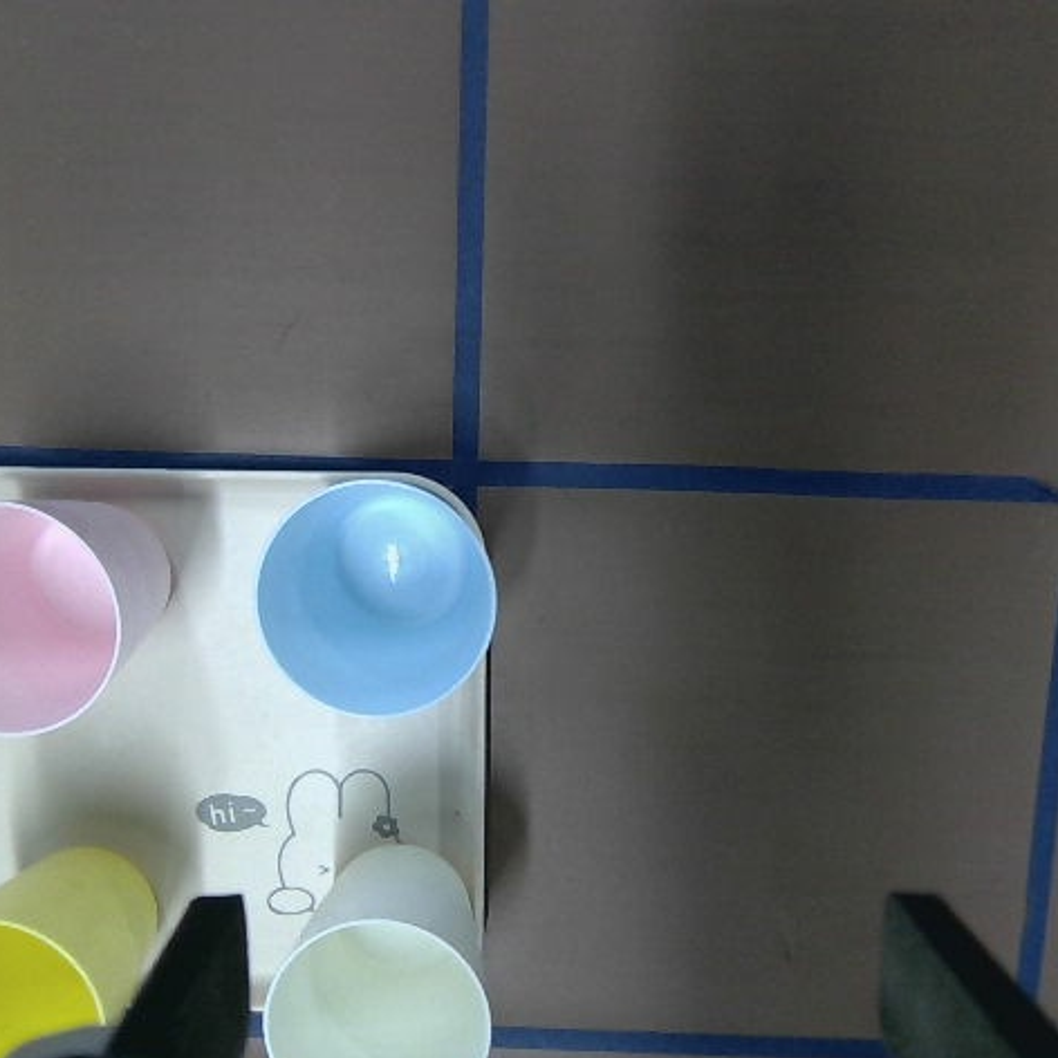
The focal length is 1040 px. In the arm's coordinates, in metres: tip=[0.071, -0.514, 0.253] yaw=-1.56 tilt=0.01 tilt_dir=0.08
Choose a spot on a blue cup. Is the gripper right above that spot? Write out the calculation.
Blue cup: pixel (377, 577)
Spot straight below the gripper: (531, 623)
Offset right in the picture ≈ -0.060 m
Offset up in the picture ≈ 0.021 m
Picture right, in the arm's axes = (cos(yaw), sin(yaw)) = (cos(-1.56), sin(-1.56)) = (0.011, -1.000)
Picture up, in the arm's axes = (-sin(yaw), cos(yaw)) = (1.000, 0.011)
Move = offset right × picture right + offset up × picture up = -0.060 × (0.011, -1.000) + 0.021 × (1.000, 0.011) = (0.020, 0.060) m
New position = tip + move = (0.071, -0.514) + (0.020, 0.060) = (0.091, -0.454) m
Distance to move = √(0.020² + 0.060²) = 0.063 m
Lined up (within 0.02 m)? 0.063 ≥ 0.02, so no
